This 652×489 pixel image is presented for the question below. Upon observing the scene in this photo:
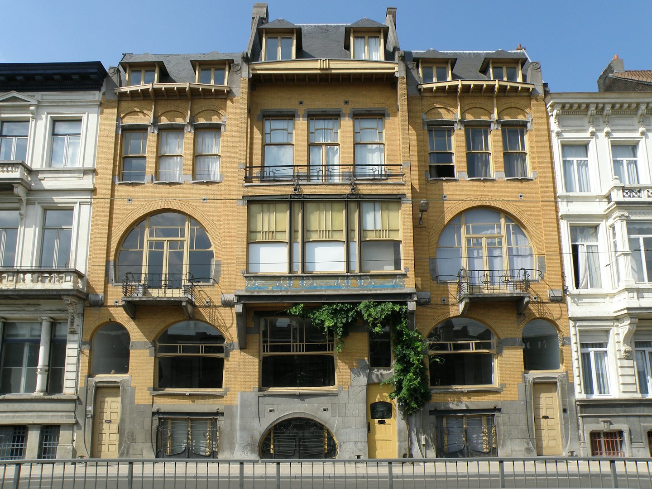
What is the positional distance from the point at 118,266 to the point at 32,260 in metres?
3.19

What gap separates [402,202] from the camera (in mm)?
21891

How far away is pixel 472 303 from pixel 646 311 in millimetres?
6030

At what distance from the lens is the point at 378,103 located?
23.3m

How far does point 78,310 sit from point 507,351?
15.9 metres

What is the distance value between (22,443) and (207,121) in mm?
13647

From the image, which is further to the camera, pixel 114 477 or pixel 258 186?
pixel 258 186

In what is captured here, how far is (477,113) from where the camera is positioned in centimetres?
2338

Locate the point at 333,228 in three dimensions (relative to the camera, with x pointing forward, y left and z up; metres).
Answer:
(21.84, -0.26, 0.60)

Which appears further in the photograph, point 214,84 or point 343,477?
point 214,84

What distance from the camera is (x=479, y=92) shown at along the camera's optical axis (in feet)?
76.6

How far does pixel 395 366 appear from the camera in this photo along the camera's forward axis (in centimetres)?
2048

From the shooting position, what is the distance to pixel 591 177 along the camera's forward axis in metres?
23.0

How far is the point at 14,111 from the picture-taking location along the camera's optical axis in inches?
918

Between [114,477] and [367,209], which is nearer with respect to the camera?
[114,477]

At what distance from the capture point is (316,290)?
20.8 m

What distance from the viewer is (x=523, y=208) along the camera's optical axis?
891 inches

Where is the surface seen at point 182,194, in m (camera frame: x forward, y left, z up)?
(22.61, 5.58, 1.93)

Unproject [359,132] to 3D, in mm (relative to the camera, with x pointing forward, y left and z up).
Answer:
(23234, -1331, 4481)

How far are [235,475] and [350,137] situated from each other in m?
13.0

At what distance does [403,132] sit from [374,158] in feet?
5.03
